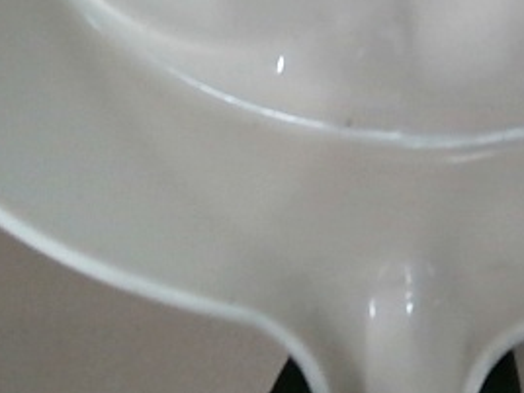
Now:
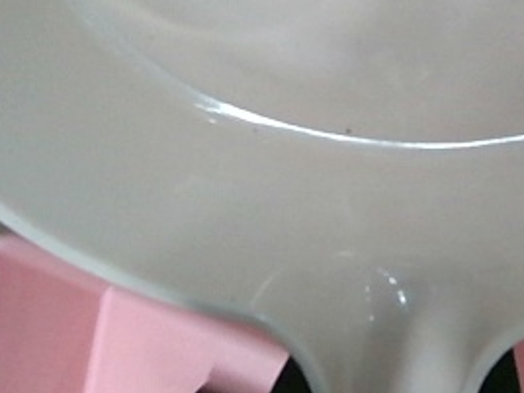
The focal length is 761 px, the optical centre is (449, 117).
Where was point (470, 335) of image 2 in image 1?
moved
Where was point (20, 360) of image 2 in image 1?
out of view
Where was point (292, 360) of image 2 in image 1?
on the gripper
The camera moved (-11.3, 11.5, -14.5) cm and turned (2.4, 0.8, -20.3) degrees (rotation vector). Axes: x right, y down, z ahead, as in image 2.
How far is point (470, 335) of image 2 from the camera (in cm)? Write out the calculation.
Match in image 1: it moved, so can't triangulate
Depth by eye: about 14.2 cm
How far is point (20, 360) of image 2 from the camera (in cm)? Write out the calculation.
Match in image 1: out of view, so can't triangulate
Depth by eye: about 39.7 cm
